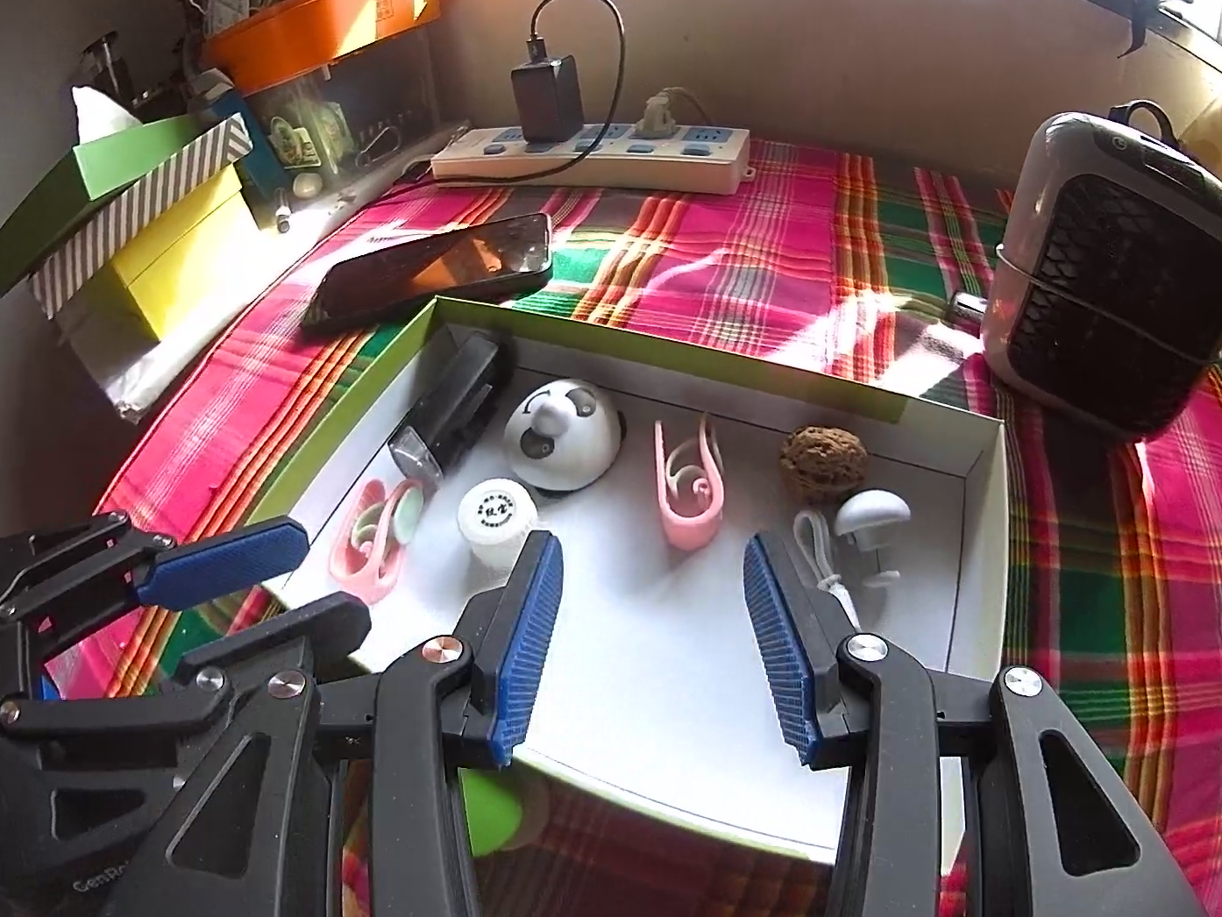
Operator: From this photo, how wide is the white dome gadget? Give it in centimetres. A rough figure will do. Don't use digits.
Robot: four centimetres
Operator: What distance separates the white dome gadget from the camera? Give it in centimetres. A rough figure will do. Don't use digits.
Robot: nineteen centimetres
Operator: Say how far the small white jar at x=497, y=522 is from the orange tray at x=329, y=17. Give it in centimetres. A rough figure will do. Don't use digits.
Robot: forty-six centimetres
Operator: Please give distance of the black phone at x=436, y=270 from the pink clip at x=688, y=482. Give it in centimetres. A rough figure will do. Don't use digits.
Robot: twenty centimetres
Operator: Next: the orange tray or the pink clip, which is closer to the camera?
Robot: the pink clip
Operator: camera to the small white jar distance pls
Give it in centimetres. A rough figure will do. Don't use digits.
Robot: seventeen centimetres
